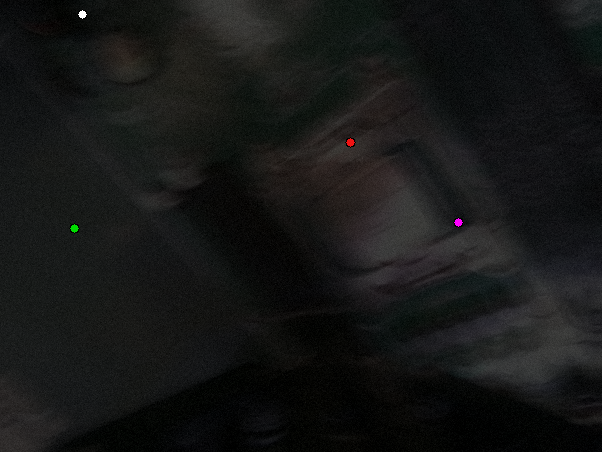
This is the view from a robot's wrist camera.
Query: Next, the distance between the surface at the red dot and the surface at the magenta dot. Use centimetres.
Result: 5.2
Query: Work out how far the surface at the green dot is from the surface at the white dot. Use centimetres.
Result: 8.9
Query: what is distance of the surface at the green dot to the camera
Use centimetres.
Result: 15.1
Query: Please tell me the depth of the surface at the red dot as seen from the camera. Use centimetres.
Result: 13.9
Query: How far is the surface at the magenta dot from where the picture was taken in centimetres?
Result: 14.3
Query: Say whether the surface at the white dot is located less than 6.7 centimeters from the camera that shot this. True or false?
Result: False.
